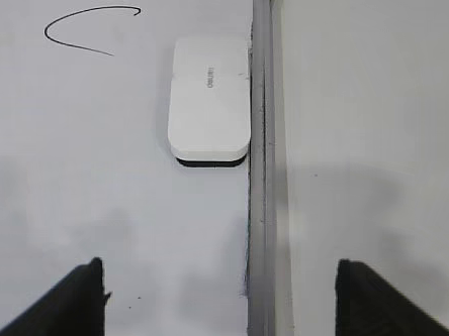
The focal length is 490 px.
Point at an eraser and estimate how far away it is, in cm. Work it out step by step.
Pixel: (209, 96)
Edges: (170, 100), (250, 100)
Size in pixels = 250 - 170 = 80 px
Physical size ≈ 6.5 cm
Distance = focal length × physical size / size in pixels = 490 × 6.5 / 80 = 39.8 cm
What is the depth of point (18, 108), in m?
0.420
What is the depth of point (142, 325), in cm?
31.5
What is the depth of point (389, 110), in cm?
42.5
